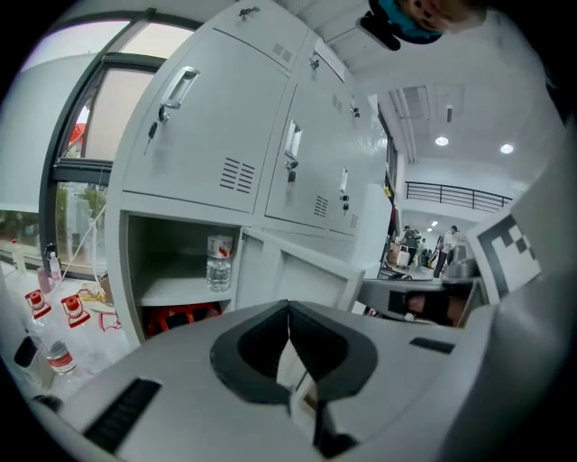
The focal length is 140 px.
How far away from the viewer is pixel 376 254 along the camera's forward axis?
37.39 inches

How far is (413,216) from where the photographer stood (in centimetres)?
444.4

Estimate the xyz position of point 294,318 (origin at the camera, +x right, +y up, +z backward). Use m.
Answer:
(0.005, -0.065, -0.092)

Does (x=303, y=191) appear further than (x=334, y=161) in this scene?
No

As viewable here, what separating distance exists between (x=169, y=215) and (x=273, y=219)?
232 mm

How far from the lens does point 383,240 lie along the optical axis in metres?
1.012

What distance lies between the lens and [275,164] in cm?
31.9

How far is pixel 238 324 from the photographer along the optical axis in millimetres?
68

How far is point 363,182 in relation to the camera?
67.4cm

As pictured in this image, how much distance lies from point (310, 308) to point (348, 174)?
60.6cm

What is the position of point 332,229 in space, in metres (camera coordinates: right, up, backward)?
(0.181, 0.007, -0.536)

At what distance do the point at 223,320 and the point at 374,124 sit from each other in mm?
1213

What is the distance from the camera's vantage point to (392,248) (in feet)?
13.391

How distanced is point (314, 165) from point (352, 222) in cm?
38.1

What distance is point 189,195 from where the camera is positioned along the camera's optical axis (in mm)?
218

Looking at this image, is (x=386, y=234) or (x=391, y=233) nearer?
(x=386, y=234)

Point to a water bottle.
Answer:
(218, 261)

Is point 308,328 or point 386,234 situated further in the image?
point 386,234
